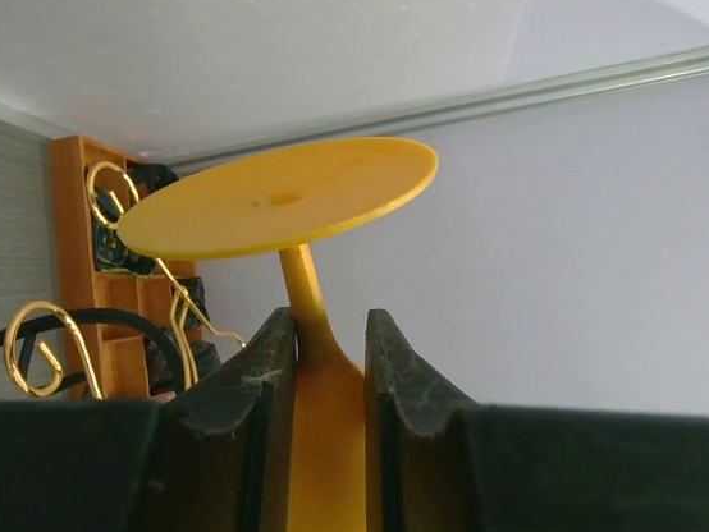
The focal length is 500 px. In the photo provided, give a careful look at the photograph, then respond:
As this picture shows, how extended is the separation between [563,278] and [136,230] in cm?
72.6

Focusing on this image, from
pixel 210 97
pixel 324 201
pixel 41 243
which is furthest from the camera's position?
pixel 210 97

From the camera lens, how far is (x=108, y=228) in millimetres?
627

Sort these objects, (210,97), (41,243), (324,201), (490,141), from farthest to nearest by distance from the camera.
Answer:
1. (490,141)
2. (210,97)
3. (41,243)
4. (324,201)

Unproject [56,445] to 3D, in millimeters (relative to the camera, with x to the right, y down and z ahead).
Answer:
(-19, 12, 32)

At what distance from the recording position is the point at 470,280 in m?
0.778

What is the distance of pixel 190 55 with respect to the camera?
52.2 cm

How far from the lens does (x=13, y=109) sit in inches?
22.08

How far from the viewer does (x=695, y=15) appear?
0.613 meters

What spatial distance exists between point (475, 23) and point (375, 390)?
55.7 centimetres

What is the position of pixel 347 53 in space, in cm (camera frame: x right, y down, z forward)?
(-0.8, -24.4, 57.1)

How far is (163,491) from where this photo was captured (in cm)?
3.8

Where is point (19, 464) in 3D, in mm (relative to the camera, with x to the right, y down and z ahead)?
(-21, 13, 31)

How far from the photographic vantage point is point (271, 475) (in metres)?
0.078

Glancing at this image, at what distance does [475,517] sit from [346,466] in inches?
3.79

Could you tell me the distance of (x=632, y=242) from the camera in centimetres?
74.2

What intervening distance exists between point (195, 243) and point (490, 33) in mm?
563

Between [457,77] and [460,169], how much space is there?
0.499ft

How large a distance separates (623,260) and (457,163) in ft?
0.922

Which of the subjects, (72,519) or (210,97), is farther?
(210,97)

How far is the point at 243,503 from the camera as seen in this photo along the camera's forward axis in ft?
0.202

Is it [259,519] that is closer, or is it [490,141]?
[259,519]

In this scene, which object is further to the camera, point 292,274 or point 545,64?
point 545,64
